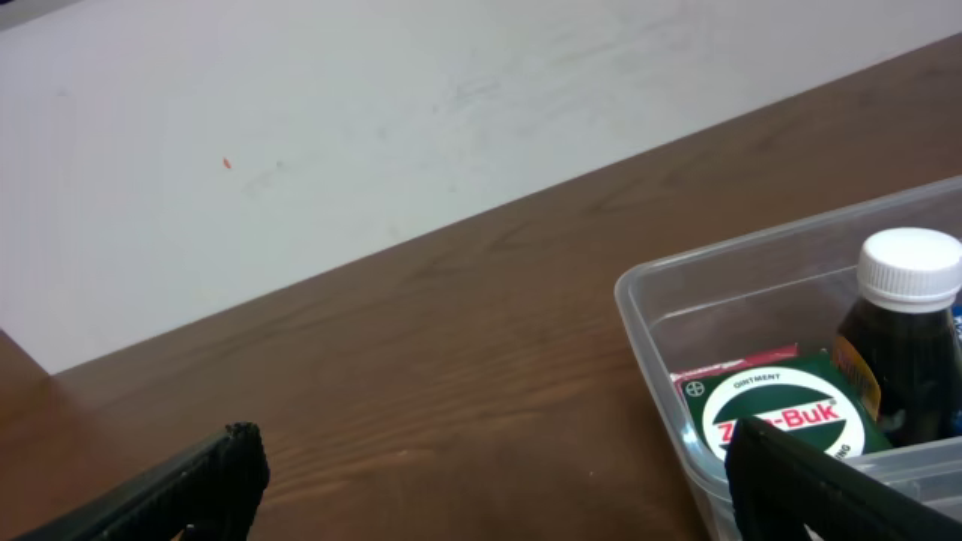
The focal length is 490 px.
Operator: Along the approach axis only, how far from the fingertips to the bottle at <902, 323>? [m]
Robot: Around 0.085 m to go.
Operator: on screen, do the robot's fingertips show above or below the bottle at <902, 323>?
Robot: The robot's fingertips appear below the bottle at <902, 323> in the photo.
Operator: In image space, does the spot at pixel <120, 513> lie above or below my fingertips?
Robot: In the shot, the spot at pixel <120, 513> is below the fingertips.
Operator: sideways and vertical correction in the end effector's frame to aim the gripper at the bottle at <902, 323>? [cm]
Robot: The sideways and vertical offset from the gripper's axis to the bottle at <902, 323> is 15.9 cm to the right and 2.6 cm down.
